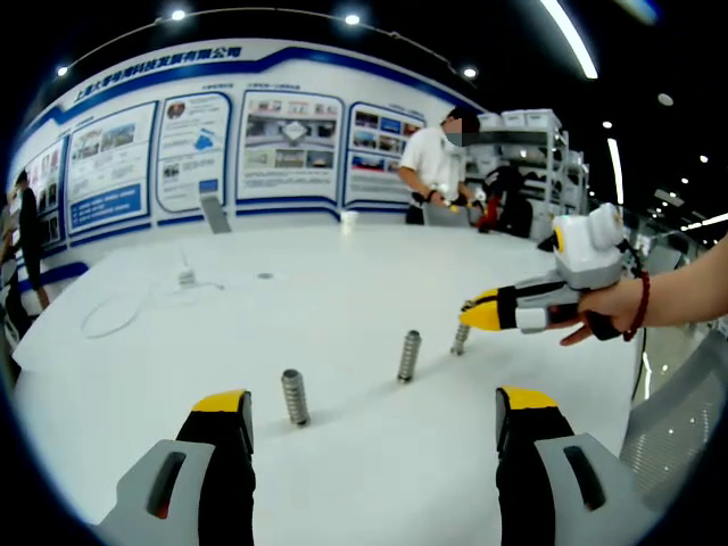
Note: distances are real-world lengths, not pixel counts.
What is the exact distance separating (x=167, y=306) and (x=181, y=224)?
188.6 cm

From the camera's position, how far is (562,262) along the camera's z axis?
18.1 centimetres

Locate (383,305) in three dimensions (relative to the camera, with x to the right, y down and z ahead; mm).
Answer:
(23, 43, 388)

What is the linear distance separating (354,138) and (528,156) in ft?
8.832

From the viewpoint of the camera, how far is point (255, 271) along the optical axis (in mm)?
494

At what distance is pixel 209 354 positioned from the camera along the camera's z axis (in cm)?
22.9

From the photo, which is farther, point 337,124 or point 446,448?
point 337,124

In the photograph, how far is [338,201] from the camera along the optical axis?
7.427 feet

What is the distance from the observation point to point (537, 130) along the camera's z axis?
147.3 cm

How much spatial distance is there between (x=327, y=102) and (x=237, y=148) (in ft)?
3.043

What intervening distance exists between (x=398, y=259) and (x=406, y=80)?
104.24 inches

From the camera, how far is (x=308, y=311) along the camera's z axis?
0.351 metres

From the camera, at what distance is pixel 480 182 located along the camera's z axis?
7.900 feet

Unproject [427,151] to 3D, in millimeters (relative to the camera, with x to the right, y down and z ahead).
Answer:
(363, -806, 1350)

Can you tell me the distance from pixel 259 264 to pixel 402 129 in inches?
96.35

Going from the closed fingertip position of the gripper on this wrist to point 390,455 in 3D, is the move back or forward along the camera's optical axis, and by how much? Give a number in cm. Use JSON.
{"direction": "forward", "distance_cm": 3.2}

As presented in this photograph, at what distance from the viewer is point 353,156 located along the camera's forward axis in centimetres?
215.1

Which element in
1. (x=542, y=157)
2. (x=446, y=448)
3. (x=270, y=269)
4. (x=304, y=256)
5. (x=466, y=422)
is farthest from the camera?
(x=542, y=157)

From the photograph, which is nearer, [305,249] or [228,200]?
[305,249]

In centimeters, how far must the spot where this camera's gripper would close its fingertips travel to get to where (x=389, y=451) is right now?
8.3

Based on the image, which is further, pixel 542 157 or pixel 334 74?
pixel 542 157

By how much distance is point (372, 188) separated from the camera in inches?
93.88

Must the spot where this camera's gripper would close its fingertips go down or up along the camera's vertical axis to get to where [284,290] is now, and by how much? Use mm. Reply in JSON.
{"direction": "up", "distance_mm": 38}

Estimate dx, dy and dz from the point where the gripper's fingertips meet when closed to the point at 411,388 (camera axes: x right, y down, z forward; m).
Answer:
(0.037, 0.049, 0.103)

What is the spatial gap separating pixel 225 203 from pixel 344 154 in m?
1.189

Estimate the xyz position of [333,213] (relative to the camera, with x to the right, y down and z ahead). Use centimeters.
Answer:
(-35.1, -64.2, 228.3)

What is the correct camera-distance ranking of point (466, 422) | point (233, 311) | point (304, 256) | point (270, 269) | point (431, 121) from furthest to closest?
point (431, 121), point (304, 256), point (270, 269), point (233, 311), point (466, 422)
